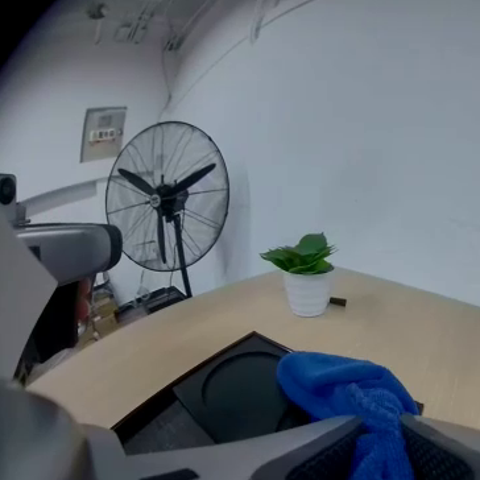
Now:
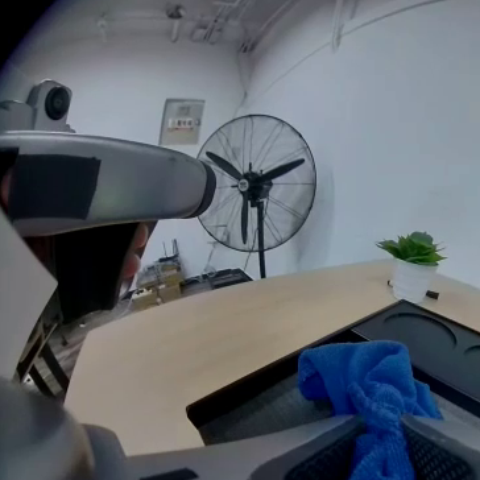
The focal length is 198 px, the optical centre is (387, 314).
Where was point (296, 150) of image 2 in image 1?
[206, 155]
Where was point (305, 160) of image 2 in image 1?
[216, 164]
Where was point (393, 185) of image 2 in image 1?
[305, 182]
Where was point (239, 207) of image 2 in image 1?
[154, 224]
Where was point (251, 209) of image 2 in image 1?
[167, 224]
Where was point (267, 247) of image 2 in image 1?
[187, 263]
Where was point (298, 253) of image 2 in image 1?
[224, 264]
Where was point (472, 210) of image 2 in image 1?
[386, 200]
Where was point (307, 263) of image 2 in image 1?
[232, 273]
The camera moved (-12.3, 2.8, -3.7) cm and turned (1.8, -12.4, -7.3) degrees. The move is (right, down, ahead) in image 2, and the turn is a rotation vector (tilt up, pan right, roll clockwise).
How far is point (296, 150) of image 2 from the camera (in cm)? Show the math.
In image 1: (206, 155)
Lens distortion: too large to triangulate
Estimated depth ≈ 76.1 cm
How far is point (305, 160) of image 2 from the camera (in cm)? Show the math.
In image 1: (216, 164)
Lens distortion: too large to triangulate
Estimated depth ≈ 79.3 cm
